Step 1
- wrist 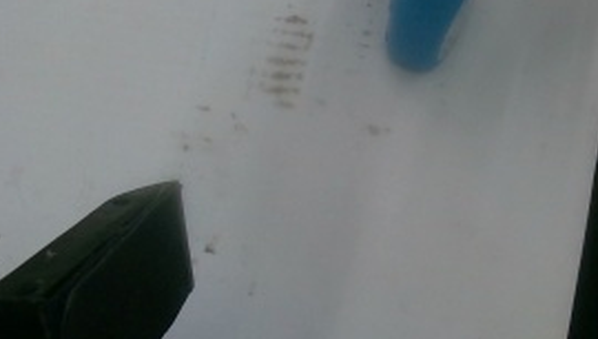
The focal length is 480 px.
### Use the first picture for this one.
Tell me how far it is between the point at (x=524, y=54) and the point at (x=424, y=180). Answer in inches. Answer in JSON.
{"answer_in": 4.8}

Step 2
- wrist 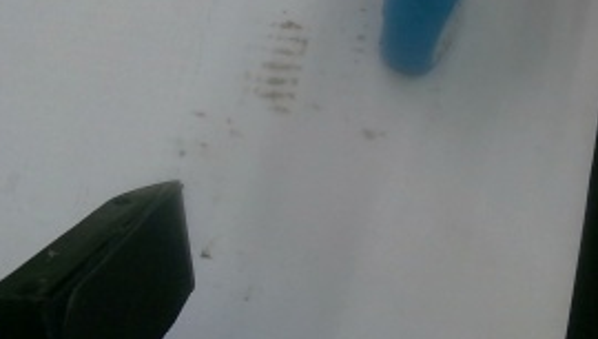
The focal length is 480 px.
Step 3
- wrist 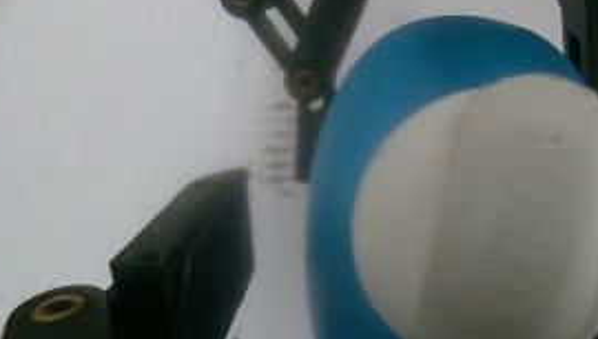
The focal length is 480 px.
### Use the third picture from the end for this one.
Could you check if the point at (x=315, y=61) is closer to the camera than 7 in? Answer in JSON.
{"answer": false}

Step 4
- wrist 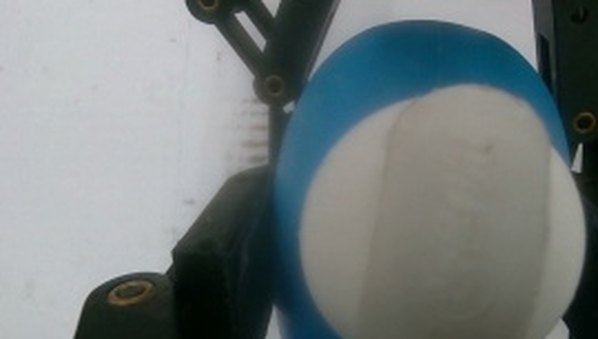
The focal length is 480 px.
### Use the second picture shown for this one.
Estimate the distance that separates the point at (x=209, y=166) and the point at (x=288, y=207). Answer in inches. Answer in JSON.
{"answer_in": 2.6}

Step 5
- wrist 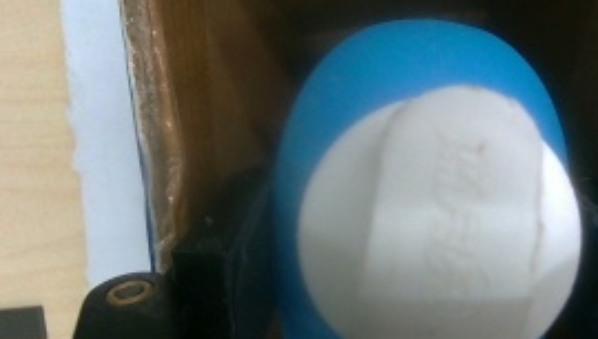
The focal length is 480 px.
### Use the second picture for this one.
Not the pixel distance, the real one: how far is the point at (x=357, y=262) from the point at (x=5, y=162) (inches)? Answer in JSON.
{"answer_in": 10.6}

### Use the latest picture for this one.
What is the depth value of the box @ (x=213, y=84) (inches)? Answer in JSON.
{"answer_in": 4.6}

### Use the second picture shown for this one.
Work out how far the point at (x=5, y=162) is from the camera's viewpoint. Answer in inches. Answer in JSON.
{"answer_in": 15.1}

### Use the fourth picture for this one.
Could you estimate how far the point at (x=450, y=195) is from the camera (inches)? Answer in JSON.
{"answer_in": 2.3}

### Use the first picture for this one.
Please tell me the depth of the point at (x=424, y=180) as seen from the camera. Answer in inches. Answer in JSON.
{"answer_in": 13.3}

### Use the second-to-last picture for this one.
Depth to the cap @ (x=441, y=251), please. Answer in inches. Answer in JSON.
{"answer_in": 2.3}

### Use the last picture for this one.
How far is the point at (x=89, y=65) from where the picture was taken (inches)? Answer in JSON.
{"answer_in": 11.1}

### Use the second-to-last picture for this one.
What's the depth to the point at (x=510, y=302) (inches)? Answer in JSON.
{"answer_in": 2.3}

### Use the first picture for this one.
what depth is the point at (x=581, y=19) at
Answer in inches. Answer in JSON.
{"answer_in": 13.4}

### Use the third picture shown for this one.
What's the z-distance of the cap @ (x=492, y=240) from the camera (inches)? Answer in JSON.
{"answer_in": 1.8}

